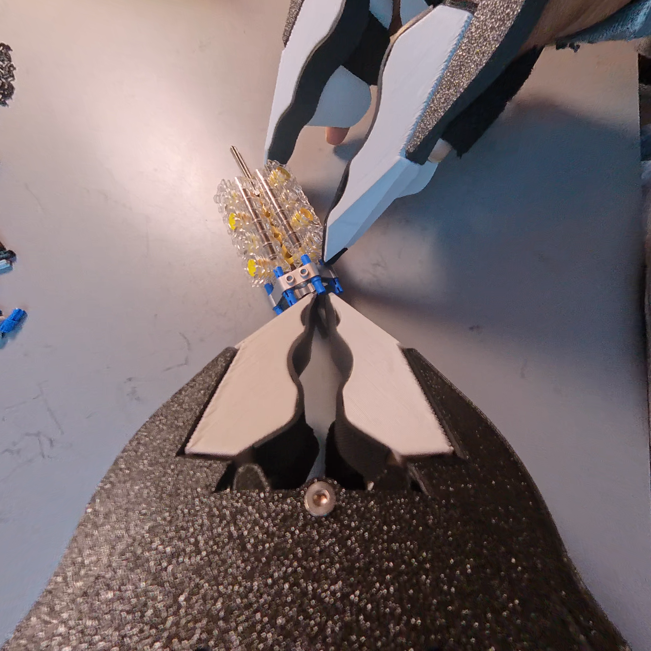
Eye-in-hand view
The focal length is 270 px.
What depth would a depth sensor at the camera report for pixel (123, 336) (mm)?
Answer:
169
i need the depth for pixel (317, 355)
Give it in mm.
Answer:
160
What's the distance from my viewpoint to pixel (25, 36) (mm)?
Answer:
229
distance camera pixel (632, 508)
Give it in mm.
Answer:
134
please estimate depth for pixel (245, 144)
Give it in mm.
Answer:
195
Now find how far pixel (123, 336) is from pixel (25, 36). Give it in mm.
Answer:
286
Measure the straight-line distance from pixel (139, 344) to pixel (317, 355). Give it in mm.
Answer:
109
